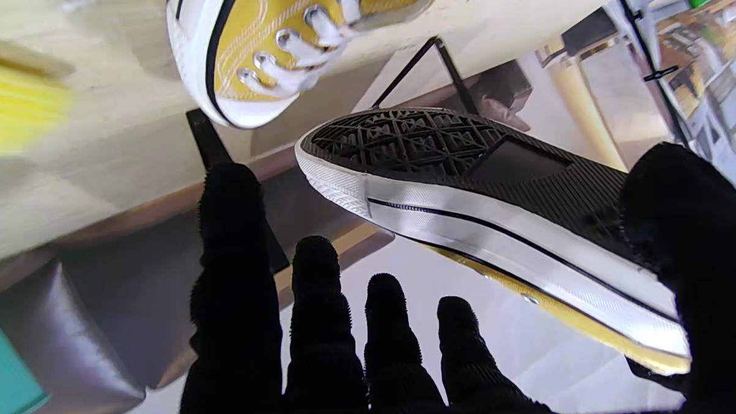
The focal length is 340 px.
How far from the surface at (147, 195) is the surface at (280, 45)?
=> around 346mm
The surface at (85, 20): less than 60mm from camera?
=> no
Can you estimate how far the surface at (85, 20) is from the surface at (116, 304)?
=> around 396mm
Depth of the surface at (147, 195) from the viewer?
=> around 416mm
In three-dimensional space, how far apart are the surface at (489, 50) and the surface at (74, 27)?
=> around 598mm
The surface at (74, 27) further away than the surface at (116, 304)?
=> no
I need to know: is the surface at (489, 50) nearer the camera than the surface at (280, 45) is?
=> no
